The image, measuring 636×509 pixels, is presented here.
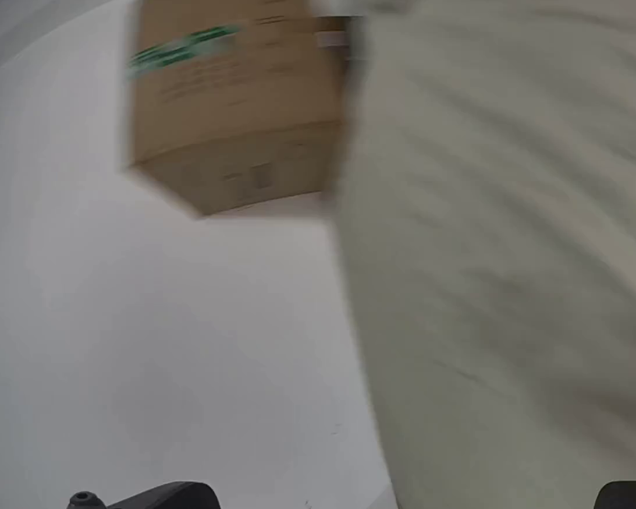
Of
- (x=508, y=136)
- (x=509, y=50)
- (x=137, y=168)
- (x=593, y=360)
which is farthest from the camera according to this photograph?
(x=137, y=168)

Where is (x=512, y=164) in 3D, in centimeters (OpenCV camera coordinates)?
(15.4, -8.3, 23.8)

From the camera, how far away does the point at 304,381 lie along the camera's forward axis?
122.1 centimetres

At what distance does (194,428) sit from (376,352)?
2.752 feet

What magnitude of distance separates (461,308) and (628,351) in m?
0.237

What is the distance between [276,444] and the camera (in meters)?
1.189

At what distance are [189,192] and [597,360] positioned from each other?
1000 mm

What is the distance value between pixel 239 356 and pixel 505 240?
1.131 metres

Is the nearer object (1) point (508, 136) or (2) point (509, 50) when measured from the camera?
(2) point (509, 50)

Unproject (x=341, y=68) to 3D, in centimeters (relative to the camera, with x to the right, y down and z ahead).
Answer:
(2.9, -41.4, 67.6)

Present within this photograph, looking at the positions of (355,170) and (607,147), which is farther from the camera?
(355,170)

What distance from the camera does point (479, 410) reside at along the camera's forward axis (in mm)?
354

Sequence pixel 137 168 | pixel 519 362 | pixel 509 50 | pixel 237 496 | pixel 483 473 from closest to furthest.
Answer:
pixel 509 50, pixel 519 362, pixel 483 473, pixel 137 168, pixel 237 496

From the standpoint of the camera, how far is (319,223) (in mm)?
1284

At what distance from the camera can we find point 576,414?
0.187m

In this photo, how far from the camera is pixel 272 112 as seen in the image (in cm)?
68.4

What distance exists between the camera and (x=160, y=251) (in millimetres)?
1227

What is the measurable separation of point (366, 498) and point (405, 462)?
1.941 ft

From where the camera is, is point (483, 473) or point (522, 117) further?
point (483, 473)

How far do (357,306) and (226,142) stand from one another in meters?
0.630

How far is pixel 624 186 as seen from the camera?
13.6 centimetres

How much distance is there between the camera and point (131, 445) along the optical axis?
1144 millimetres

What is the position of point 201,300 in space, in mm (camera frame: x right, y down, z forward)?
(-449, 153, 1223)
